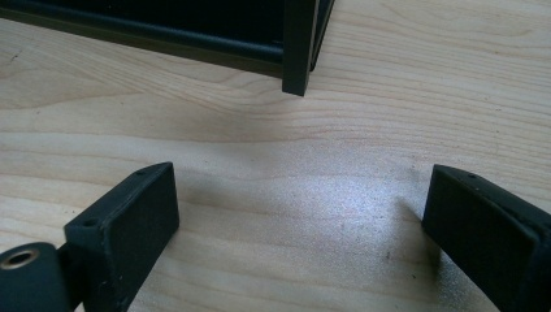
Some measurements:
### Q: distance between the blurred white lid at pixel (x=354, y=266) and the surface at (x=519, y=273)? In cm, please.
not found

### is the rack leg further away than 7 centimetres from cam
yes

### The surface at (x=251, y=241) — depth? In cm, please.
12.5 centimetres

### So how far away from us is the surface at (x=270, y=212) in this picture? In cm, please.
13.0 centimetres

